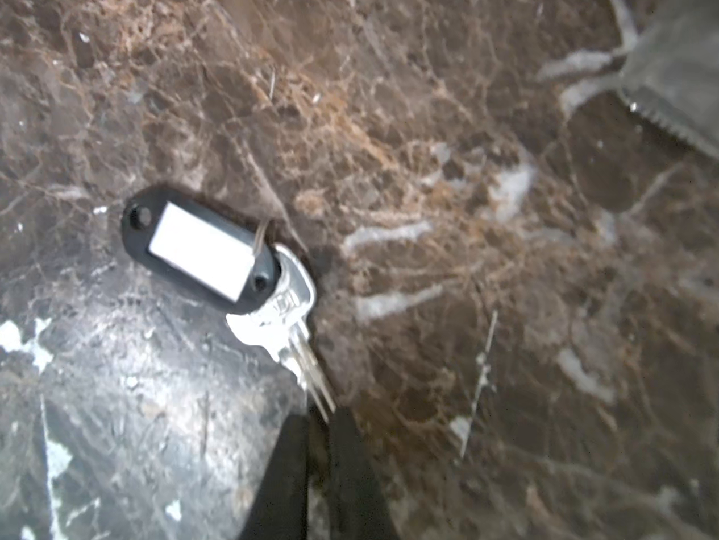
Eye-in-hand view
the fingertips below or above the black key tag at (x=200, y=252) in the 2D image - below
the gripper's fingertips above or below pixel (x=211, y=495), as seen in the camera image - above
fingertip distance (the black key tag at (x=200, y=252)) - 5.3 cm
